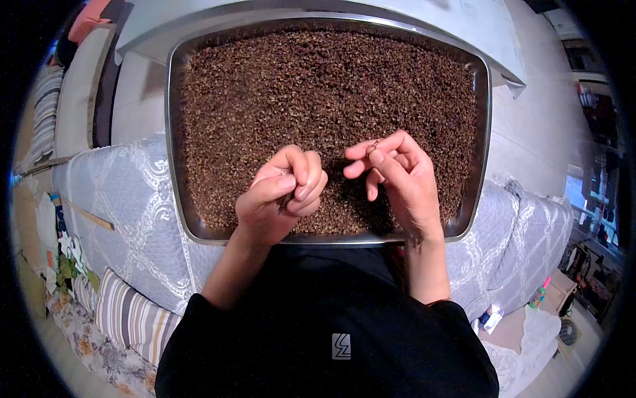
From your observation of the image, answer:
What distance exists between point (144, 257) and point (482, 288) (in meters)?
1.16

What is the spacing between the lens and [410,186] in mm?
198

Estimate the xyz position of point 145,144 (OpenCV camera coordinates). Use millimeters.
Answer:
(-474, -160, 383)

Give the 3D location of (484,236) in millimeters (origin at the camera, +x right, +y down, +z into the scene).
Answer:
(500, 100, 467)

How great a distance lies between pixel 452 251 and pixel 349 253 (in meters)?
0.36

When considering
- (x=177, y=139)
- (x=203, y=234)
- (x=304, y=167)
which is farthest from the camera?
(x=203, y=234)

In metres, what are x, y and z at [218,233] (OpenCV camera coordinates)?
(-0.206, 0.061, 0.376)

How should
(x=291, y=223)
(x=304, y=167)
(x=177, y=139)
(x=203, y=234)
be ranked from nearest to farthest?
1. (x=304, y=167)
2. (x=291, y=223)
3. (x=177, y=139)
4. (x=203, y=234)

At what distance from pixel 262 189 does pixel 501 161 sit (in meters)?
1.26

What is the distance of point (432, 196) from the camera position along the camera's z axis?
0.21m

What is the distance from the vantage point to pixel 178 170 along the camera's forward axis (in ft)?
1.04

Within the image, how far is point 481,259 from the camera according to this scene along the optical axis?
488 mm

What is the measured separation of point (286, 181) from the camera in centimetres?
19.1

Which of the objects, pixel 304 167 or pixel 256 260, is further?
pixel 256 260

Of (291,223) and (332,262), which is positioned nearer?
(291,223)

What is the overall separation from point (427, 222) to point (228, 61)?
37.5 centimetres

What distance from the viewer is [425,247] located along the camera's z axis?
25.2 cm

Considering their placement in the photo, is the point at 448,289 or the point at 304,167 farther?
the point at 448,289

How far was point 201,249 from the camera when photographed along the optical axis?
1.555 feet

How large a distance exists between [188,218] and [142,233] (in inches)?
10.73

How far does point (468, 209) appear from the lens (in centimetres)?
35.5

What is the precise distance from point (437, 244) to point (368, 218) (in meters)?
0.14

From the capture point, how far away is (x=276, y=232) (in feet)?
0.84
